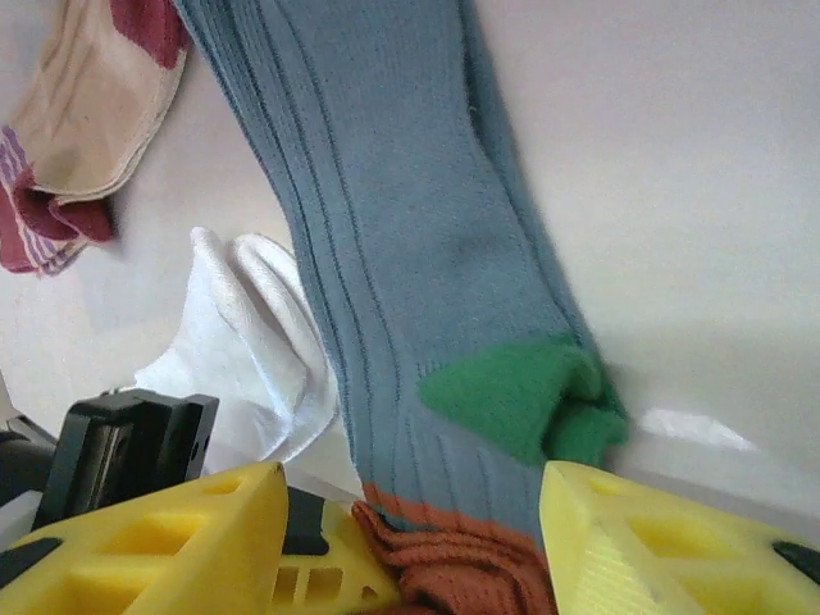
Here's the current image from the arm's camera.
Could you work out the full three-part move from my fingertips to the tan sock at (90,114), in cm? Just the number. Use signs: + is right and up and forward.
[-15.0, +4.8, +17.7]
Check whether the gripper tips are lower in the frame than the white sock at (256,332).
yes
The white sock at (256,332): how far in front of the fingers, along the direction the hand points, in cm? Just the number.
8.3
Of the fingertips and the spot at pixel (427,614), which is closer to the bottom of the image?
the spot at pixel (427,614)
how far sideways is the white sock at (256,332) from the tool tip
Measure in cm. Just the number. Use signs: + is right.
-5.5
